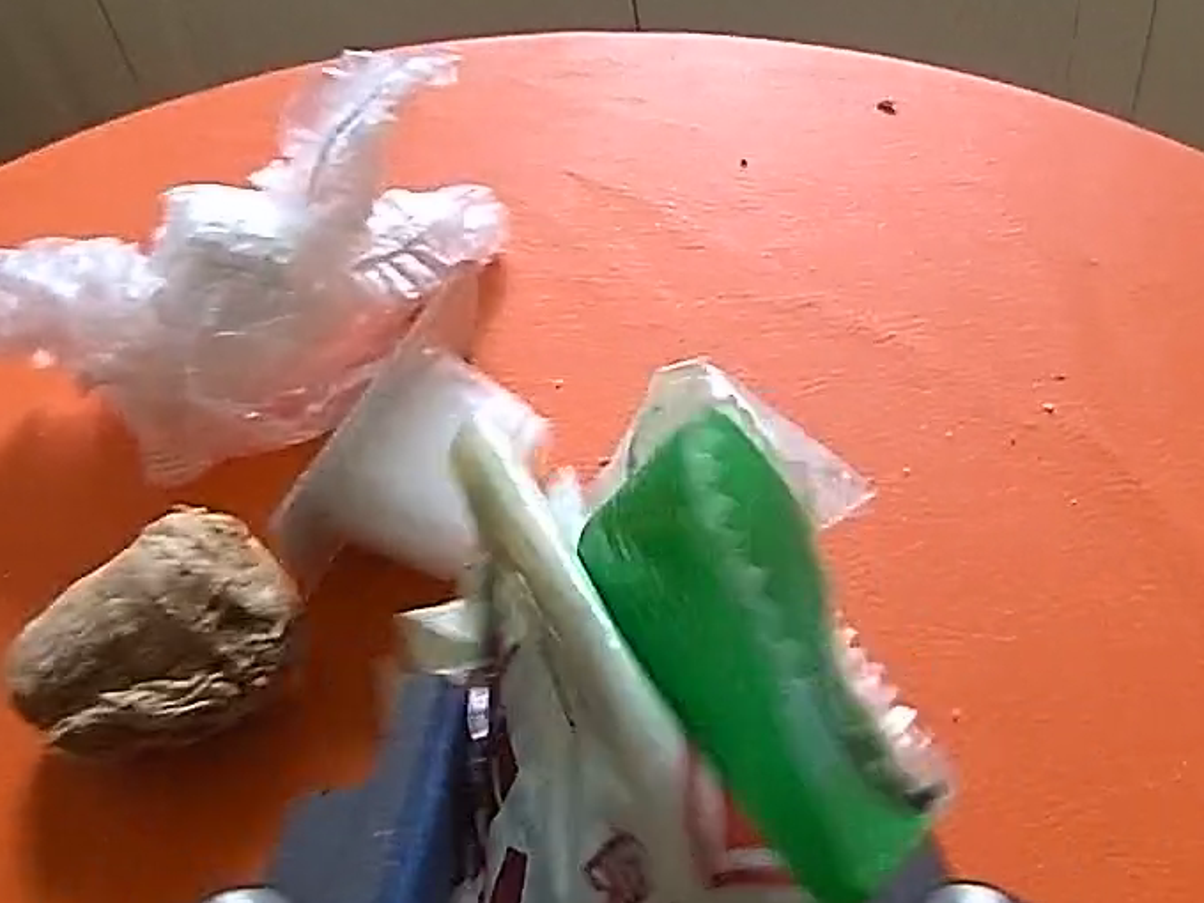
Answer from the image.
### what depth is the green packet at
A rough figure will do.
about 8 centimeters

